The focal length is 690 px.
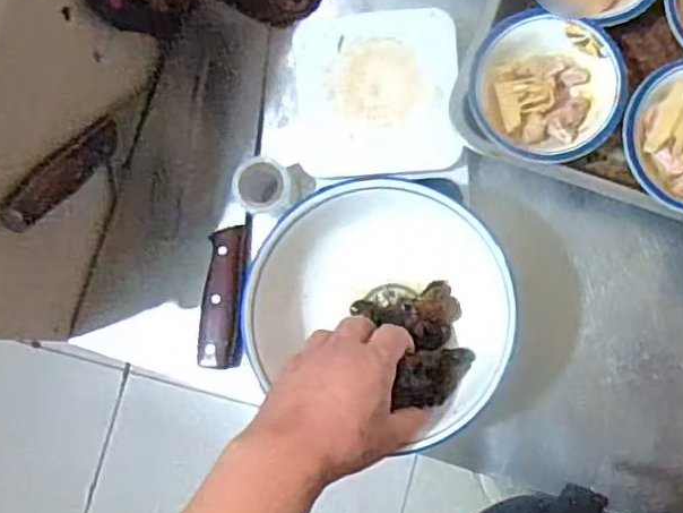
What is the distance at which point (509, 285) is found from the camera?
494 millimetres

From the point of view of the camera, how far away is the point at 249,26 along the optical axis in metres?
0.646

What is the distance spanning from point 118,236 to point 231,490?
0.330 m

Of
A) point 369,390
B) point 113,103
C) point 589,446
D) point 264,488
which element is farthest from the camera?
point 113,103

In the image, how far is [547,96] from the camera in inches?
22.07

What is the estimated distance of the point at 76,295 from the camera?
2.122ft

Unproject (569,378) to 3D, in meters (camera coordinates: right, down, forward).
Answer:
(0.198, 0.106, 0.570)

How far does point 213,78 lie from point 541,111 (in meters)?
0.299

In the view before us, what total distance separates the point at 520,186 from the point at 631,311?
0.481ft

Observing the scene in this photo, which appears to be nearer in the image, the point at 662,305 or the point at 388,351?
the point at 388,351

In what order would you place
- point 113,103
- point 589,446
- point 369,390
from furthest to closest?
1. point 113,103
2. point 589,446
3. point 369,390

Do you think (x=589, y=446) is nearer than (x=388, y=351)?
No

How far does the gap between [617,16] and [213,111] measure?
36.7 cm

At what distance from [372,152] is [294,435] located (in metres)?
0.262

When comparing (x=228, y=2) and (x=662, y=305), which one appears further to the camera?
(x=228, y=2)

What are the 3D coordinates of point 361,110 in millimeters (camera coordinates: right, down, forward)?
(21, -122, 594)

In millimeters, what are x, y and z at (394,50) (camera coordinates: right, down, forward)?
(49, -173, 596)

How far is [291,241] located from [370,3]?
0.747ft

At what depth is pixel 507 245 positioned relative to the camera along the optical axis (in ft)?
1.976

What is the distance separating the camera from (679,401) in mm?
549

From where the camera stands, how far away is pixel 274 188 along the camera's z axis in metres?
0.599

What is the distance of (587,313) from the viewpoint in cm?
57.4

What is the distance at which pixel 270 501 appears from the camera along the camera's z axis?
0.399m
